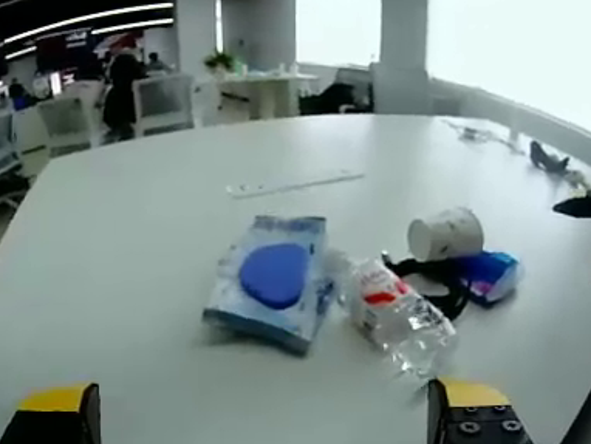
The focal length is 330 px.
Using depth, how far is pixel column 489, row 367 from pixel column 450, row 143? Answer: 95 cm
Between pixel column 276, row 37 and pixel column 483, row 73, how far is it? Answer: 358 cm
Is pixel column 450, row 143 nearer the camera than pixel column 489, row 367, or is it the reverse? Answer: pixel column 489, row 367
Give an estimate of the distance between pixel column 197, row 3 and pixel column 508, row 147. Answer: 562 cm
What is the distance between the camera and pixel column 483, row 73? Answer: 219 cm
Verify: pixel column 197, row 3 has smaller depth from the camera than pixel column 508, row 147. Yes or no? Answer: no
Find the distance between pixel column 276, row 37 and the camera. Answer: 473 cm
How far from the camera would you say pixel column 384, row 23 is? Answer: 292 cm
